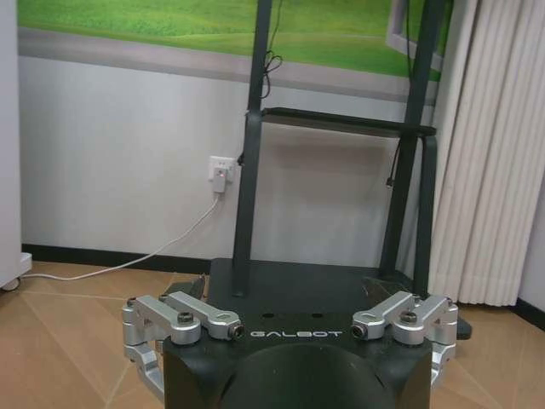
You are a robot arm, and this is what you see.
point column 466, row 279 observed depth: 1.131 m
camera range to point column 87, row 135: 1.101 m
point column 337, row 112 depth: 1.139 m
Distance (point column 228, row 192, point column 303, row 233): 0.309 m
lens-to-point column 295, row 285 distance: 1.001 m
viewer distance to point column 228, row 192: 1.169 m
